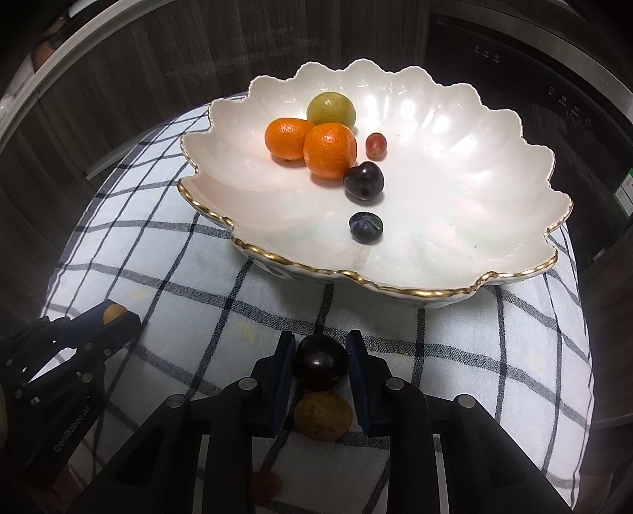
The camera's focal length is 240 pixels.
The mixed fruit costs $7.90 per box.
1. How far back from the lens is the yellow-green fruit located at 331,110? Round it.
~18 centimetres
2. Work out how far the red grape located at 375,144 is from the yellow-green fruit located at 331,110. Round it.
~5 centimetres
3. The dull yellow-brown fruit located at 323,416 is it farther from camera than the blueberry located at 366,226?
no
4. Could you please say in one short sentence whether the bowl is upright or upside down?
The bowl is upright.
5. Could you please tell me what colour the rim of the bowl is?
Gold
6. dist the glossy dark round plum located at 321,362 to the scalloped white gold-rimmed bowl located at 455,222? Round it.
~14 centimetres
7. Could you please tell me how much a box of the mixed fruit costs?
$7.90 per box
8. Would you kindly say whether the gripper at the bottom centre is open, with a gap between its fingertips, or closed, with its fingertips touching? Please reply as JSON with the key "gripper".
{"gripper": "open"}
